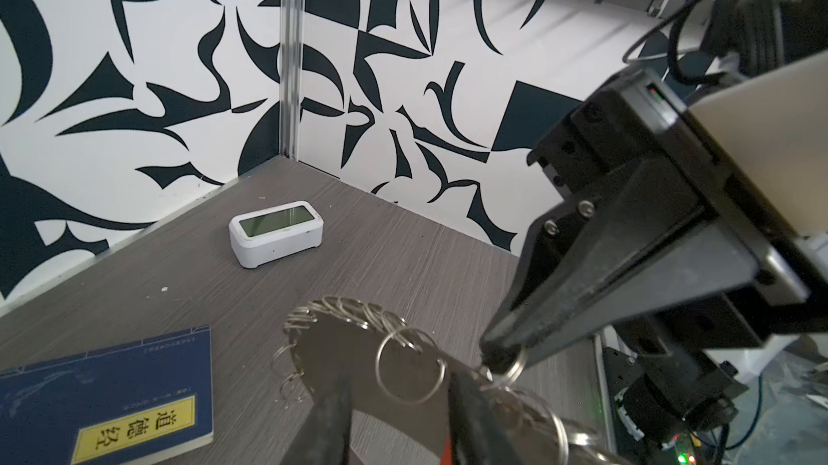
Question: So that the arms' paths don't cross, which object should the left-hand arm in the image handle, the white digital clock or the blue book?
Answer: The blue book.

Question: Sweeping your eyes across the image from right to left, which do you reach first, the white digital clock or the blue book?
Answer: The white digital clock.

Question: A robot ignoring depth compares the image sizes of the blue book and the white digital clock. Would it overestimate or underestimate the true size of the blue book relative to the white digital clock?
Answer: Overestimate.

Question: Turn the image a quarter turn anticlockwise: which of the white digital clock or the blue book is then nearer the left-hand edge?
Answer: The white digital clock.

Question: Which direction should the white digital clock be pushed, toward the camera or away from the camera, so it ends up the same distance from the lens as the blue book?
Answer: Toward the camera.

